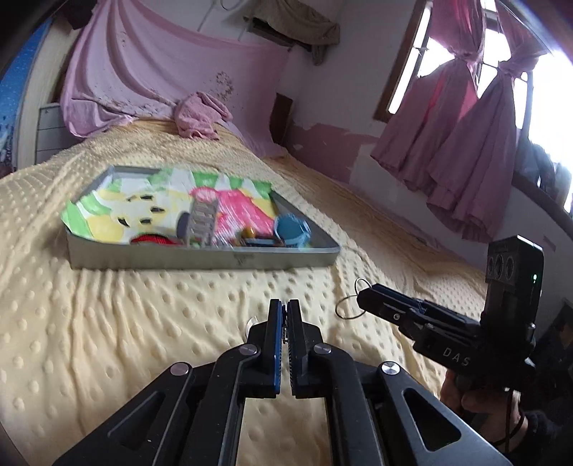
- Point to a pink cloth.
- (201, 115)
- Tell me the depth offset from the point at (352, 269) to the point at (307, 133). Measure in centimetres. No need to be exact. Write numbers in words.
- one hundred twenty-four centimetres
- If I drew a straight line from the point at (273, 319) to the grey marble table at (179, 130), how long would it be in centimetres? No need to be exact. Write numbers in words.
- no grey marble table in view
